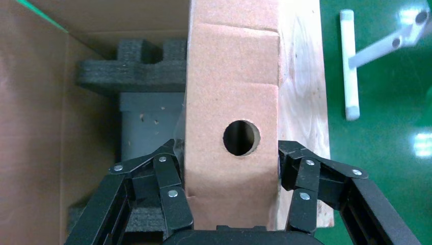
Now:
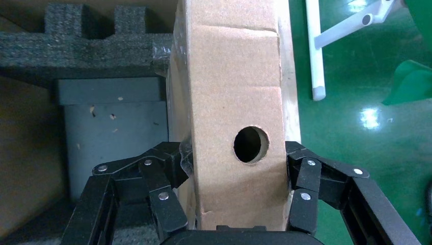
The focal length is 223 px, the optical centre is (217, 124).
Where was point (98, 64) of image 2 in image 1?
[149, 81]
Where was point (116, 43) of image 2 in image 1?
[163, 67]
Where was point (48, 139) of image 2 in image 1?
[109, 136]
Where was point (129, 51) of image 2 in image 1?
[172, 73]
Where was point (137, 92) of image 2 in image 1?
[176, 103]
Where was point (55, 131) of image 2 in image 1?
[114, 130]
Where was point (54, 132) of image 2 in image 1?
[113, 132]
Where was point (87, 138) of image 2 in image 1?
[136, 138]
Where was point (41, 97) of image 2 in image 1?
[107, 104]
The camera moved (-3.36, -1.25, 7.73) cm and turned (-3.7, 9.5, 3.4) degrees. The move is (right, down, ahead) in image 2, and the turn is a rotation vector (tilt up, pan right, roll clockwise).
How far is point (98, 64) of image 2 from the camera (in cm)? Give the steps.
In image 1: (149, 81)
Lens distortion: small
Corrected for the turn = (149, 81) rotated by (3.7, -9.5, -3.4) degrees = (101, 68)
Disparity in y = 68 - 64 = 4 px, too small to triangulate
Depth ~ 30.2 cm
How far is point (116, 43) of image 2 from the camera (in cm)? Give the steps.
In image 1: (163, 67)
Lens distortion: small
Corrected for the turn = (163, 67) rotated by (3.7, -9.5, -3.4) degrees = (116, 52)
Disparity in y = 52 - 43 = 9 px, too small to triangulate
Depth ~ 29.7 cm
